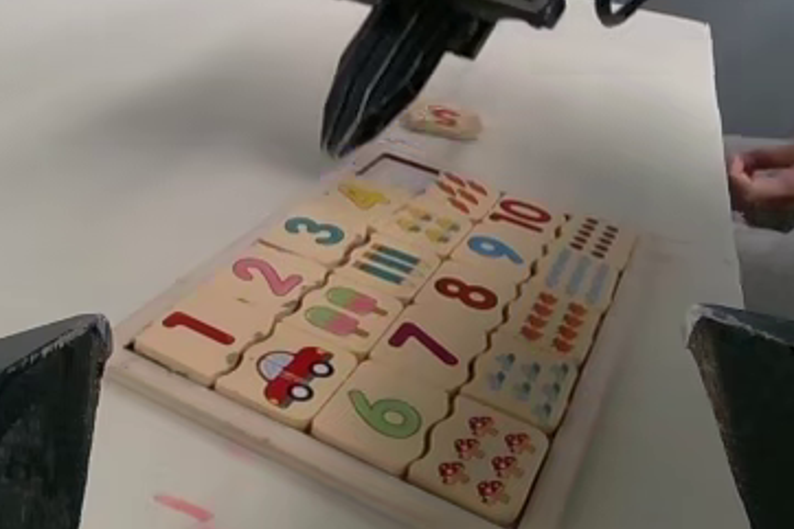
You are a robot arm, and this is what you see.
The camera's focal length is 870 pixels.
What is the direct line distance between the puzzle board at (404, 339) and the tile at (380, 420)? 4.0 centimetres
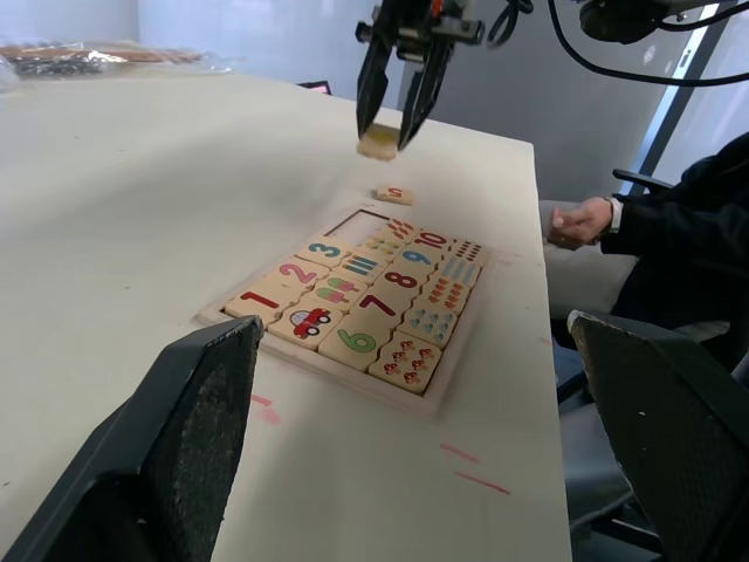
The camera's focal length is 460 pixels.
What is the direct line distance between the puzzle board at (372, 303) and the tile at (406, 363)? 5.1 centimetres
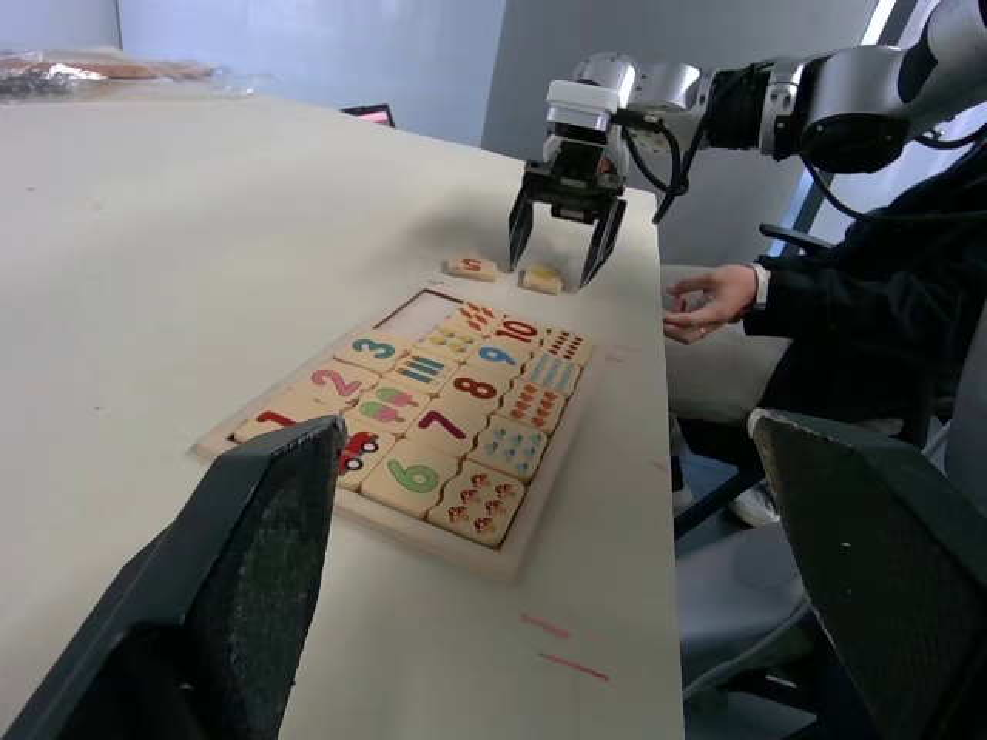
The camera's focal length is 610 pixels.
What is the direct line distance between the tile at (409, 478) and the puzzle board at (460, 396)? 6.5 centimetres
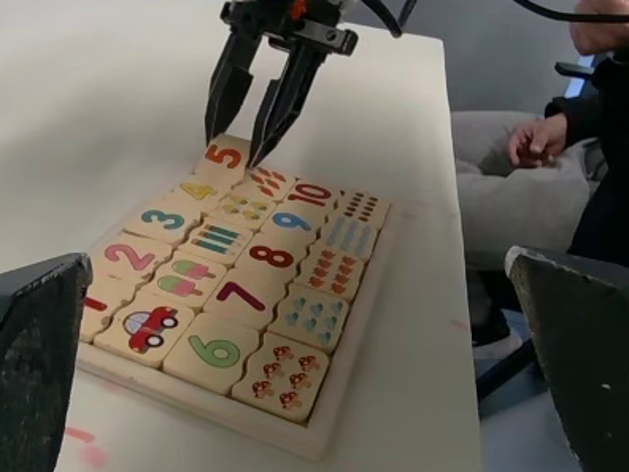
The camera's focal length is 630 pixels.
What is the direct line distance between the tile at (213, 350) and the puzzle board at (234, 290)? 4.0 centimetres
